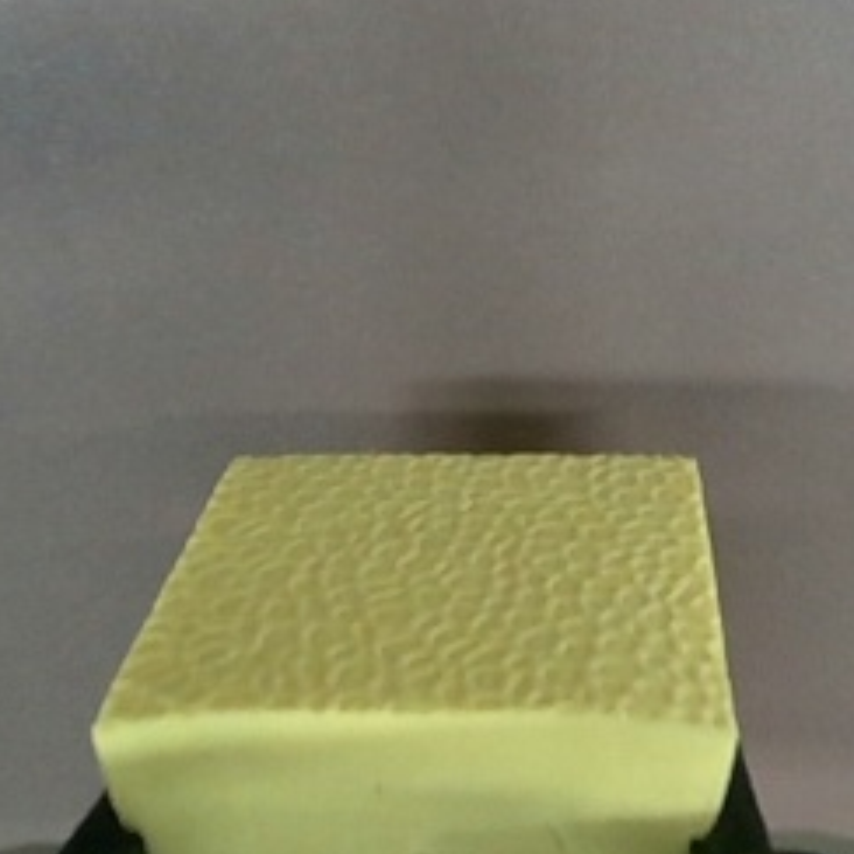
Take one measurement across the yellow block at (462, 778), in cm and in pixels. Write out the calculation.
True size ≈ 5.8 cm
Endpoints: (106, 778), (726, 778)
Size in the image = 726 - 106 = 620 px
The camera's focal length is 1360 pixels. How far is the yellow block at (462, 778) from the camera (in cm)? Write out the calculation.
Depth = focal length · true size / size in the image = 1360 · 5.8 / 620 = 12.7 cm
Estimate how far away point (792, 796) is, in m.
0.221
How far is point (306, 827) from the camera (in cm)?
12.9
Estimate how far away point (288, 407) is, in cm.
21.2
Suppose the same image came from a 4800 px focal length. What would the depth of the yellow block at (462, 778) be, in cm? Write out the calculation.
Depth = focal length · true size / size in the image = 4800 · 5.8 / 620 = 44.9 cm
